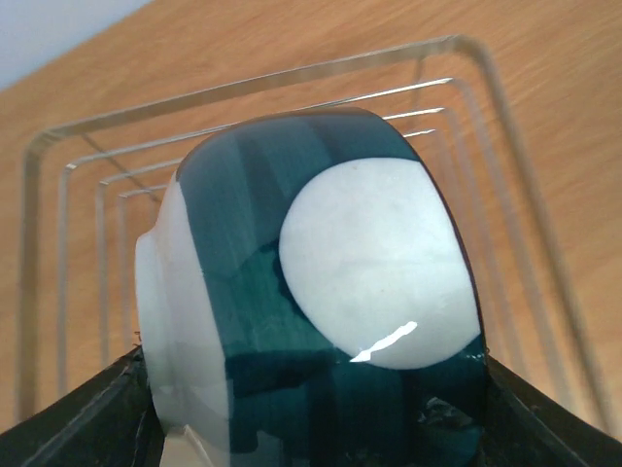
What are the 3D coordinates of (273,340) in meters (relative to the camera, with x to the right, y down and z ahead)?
(-0.006, 0.020, 0.069)

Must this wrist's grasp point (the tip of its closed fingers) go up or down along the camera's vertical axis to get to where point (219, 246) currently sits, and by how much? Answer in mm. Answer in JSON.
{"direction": "up", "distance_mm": 31}

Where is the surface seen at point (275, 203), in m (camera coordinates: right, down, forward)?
(-0.007, -0.005, 0.077)

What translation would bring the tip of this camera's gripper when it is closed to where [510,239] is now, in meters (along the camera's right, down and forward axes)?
(0.163, -0.026, 0.211)

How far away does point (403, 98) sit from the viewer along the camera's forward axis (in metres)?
0.345

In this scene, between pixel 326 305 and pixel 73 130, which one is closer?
pixel 326 305

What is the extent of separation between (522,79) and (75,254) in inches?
17.27

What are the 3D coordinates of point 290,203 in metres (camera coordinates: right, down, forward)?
(-0.004, -0.005, 0.077)

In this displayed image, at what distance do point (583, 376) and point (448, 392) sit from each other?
0.930ft

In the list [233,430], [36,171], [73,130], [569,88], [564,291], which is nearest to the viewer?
[233,430]

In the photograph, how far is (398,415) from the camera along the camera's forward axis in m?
0.069

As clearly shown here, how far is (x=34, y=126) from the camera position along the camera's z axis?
0.394 m

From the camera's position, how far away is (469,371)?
0.234 feet

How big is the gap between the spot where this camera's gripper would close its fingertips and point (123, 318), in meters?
0.293

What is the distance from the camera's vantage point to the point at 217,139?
0.303 ft

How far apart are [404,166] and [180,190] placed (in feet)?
0.162

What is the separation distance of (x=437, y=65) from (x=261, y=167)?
0.327 meters

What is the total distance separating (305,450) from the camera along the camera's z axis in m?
0.067

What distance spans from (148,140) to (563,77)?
1.265 feet

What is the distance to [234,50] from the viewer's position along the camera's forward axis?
382 millimetres

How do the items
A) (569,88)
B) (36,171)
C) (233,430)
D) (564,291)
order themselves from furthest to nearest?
(36,171)
(569,88)
(564,291)
(233,430)

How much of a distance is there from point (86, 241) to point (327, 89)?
0.884 ft

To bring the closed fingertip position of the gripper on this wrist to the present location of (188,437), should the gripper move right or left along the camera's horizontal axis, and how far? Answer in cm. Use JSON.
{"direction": "left", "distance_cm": 2.6}

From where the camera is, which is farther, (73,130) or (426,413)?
(73,130)

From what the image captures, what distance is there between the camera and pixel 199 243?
2.99 inches

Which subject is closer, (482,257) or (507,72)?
(482,257)

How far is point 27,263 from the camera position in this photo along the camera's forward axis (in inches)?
14.18
